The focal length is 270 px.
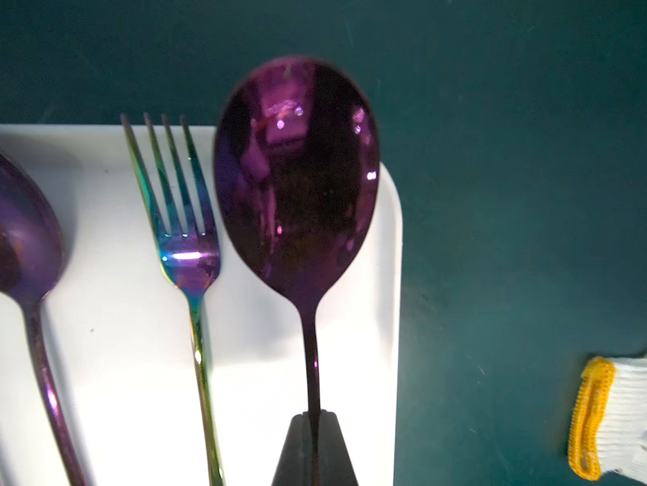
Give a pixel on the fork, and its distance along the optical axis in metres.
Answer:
(185, 252), 0.108 metres

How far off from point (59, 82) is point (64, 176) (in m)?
0.03

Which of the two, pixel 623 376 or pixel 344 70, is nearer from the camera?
pixel 344 70

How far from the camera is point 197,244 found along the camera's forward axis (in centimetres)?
10.8

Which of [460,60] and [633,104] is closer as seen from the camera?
[460,60]

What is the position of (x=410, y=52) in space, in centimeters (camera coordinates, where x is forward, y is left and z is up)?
(11.9, -3.7, 7.6)

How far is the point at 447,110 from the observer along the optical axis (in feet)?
0.42

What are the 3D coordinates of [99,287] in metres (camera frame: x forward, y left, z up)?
(0.110, 0.092, -0.017)

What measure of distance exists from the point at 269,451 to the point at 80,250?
0.13 metres

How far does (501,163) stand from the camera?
0.14m

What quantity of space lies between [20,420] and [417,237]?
0.20 metres

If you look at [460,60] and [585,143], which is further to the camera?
[585,143]

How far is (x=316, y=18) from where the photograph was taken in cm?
10.9

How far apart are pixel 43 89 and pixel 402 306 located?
16.9cm

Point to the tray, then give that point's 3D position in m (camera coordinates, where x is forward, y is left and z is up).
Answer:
(390, 294), at (0.129, -0.031, -0.023)

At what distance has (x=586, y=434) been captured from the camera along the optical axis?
0.18 metres

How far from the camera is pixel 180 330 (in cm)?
11.9

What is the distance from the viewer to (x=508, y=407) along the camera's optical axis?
17.1cm

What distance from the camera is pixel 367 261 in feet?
0.42
